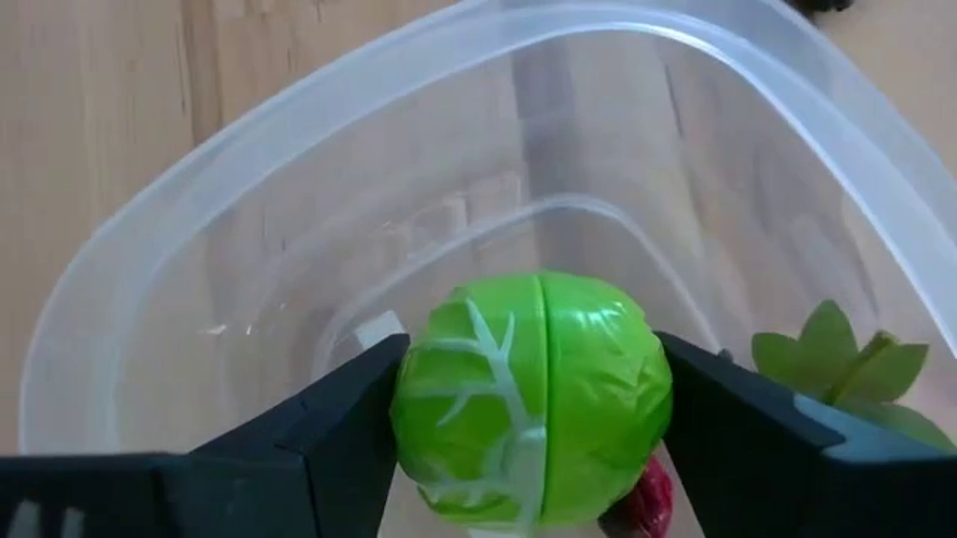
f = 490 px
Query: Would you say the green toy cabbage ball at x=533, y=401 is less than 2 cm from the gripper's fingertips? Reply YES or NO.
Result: NO
